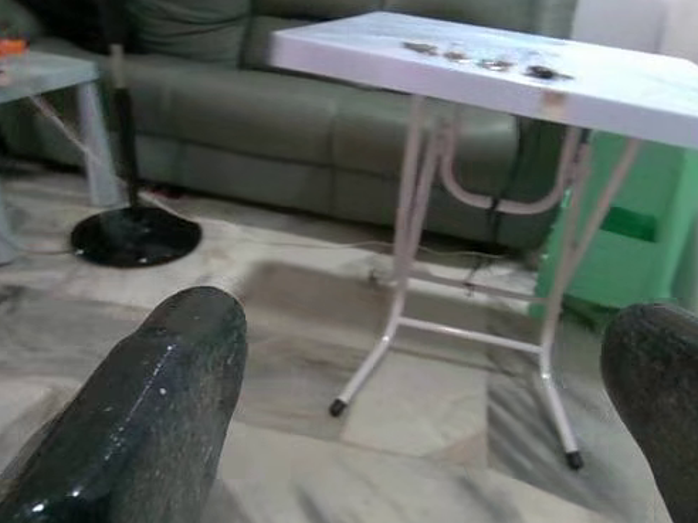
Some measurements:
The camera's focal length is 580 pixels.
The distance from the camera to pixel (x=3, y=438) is 104.4 cm.
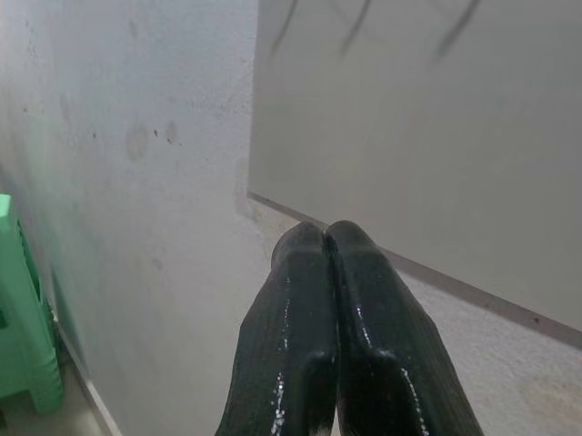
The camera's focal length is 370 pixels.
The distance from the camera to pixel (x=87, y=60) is 55.7 cm.
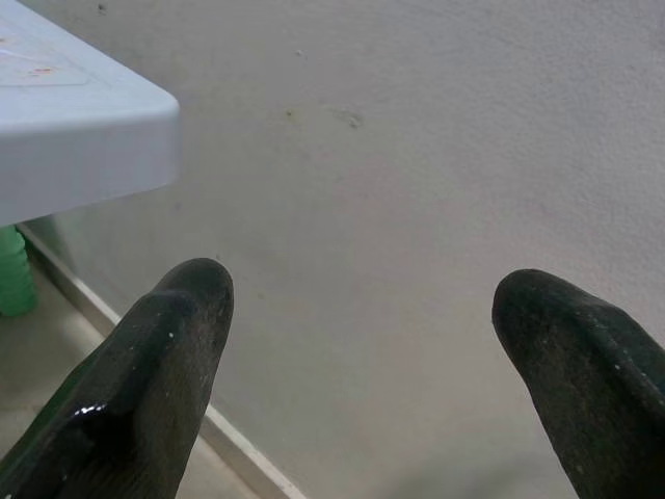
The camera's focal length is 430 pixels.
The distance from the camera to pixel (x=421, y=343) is 44.1 cm.
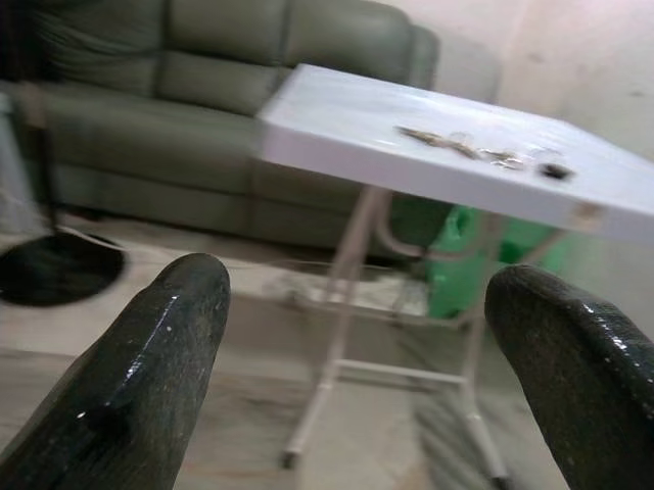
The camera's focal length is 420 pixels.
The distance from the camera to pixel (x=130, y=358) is 6.0 cm.
